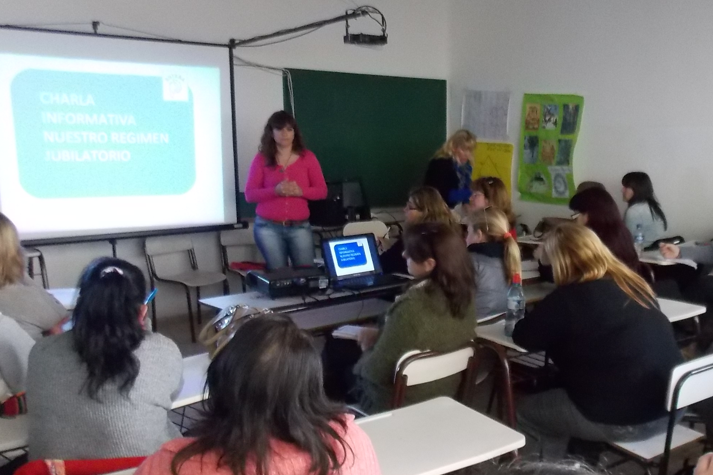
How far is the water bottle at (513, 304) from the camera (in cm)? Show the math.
Endpoints: (516, 273), (511, 336)
Real span ≈ 24.6 cm
Span in pixels = √((516 − 511)² + (336 − 273)²) = 63 px
Focal length ≈ 780 px
Distance from the camera = focal length × real span ÷ span in pixels = 780 × 24.6 ÷ 63 = 304.6 cm
